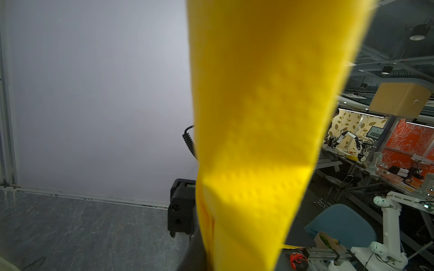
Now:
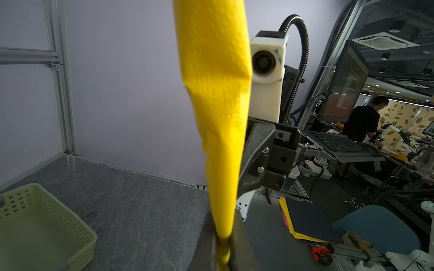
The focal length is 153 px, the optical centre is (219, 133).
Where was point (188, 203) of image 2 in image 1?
[162, 228]
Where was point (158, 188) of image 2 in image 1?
[127, 216]
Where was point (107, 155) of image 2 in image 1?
[62, 183]
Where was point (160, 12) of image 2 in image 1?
[126, 28]
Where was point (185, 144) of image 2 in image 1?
[158, 163]
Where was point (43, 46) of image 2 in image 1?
out of view
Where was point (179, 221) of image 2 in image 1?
[152, 251]
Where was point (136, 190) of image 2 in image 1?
[99, 222]
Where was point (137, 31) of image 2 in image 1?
[100, 46]
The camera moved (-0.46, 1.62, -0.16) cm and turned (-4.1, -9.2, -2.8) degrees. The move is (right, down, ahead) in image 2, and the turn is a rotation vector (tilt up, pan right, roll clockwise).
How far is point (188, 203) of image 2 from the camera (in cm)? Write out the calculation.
In image 1: (162, 228)
Lens distortion: small, but non-square pixels can throw off triangulation
Estimated depth ≈ 65.5 cm
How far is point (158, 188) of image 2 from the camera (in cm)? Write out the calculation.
In image 1: (127, 216)
Lens distortion: small, but non-square pixels can throw off triangulation
Estimated depth ≈ 67.7 cm
